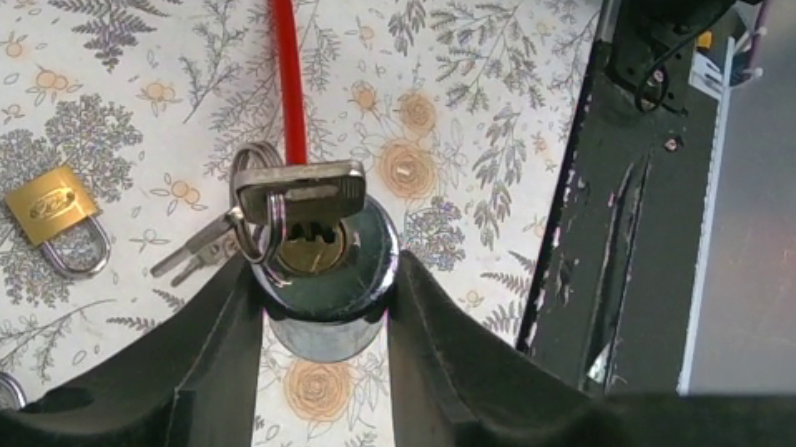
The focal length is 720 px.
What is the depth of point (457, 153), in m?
0.481
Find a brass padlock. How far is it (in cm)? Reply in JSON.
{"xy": [52, 205], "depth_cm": 36.8}
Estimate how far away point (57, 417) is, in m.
0.065
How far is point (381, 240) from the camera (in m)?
0.128
